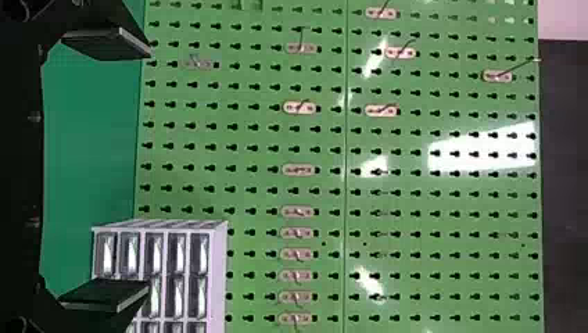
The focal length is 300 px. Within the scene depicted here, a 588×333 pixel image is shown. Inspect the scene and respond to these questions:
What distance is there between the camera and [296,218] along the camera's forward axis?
28.11 inches

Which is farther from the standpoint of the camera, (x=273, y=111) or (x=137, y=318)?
(x=273, y=111)

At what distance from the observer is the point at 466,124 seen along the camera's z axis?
744 mm

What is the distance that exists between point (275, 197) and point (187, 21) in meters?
0.480

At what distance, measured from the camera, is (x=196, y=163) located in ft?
2.329

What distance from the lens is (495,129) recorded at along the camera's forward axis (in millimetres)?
746

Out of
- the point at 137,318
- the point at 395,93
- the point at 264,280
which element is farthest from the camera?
the point at 395,93

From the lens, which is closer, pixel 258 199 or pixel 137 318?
pixel 137 318

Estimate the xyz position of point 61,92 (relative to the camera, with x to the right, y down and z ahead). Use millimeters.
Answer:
(-362, -119, 464)

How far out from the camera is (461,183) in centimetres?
73.6

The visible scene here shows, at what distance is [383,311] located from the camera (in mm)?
712

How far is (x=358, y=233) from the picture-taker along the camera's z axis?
73.7 cm

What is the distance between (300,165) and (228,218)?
0.694 feet

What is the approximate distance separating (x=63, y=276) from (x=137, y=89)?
1.397 ft

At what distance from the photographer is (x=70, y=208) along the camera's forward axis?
0.488m

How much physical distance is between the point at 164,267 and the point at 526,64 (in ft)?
3.170

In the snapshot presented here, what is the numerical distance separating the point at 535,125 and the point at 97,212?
3.351 feet

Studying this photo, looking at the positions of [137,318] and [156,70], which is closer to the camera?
[137,318]

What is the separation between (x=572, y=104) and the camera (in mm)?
827

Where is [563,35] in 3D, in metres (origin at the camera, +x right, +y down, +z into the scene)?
(0.800, -0.394, 0.880)

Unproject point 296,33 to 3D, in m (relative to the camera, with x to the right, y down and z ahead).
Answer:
(0.007, -0.332, 0.737)

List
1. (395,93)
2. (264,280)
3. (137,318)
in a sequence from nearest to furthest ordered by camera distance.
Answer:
(137,318) → (264,280) → (395,93)

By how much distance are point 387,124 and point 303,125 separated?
20.9 centimetres
